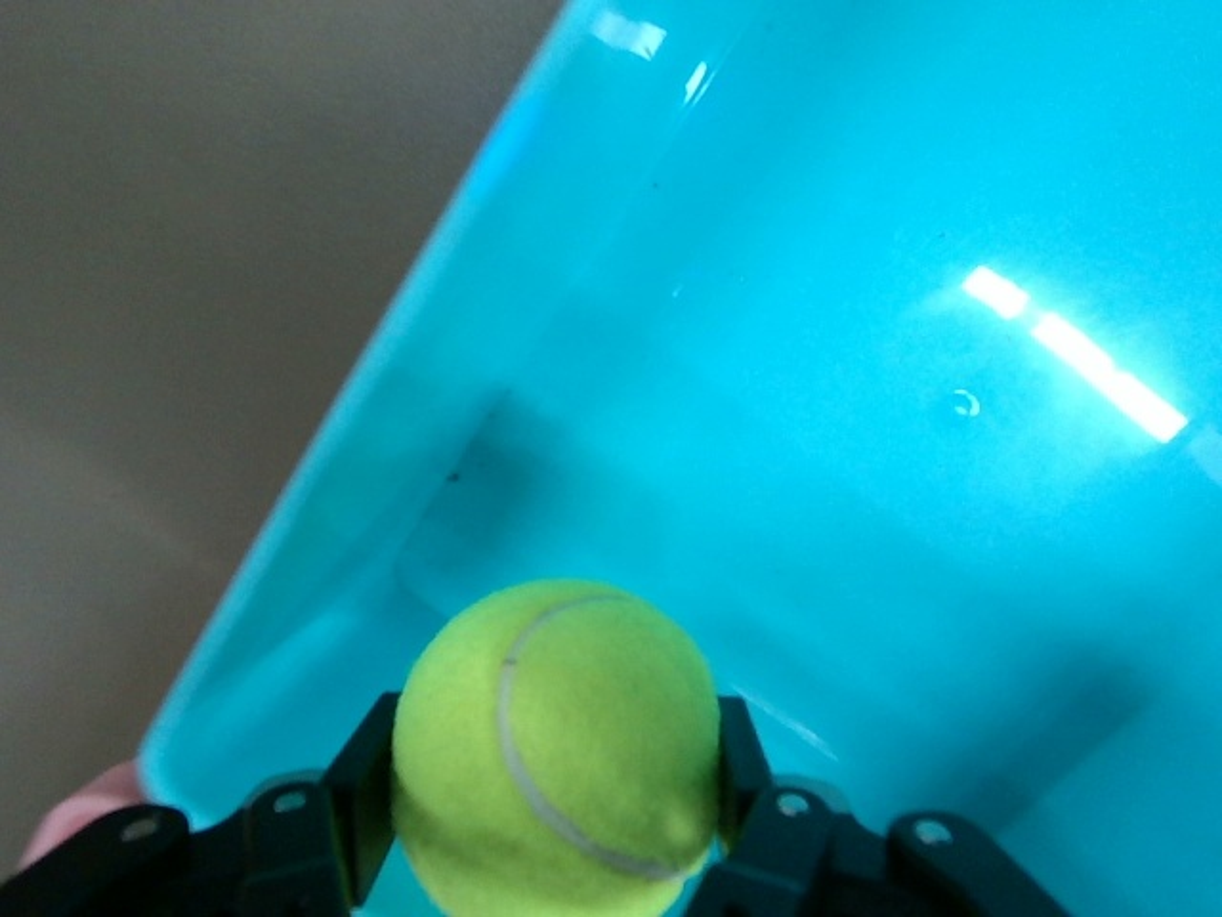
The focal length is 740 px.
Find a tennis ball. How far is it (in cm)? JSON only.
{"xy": [554, 791], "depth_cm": 12.0}
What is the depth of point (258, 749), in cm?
16.9
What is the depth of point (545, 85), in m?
0.13
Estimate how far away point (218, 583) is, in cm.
24.3
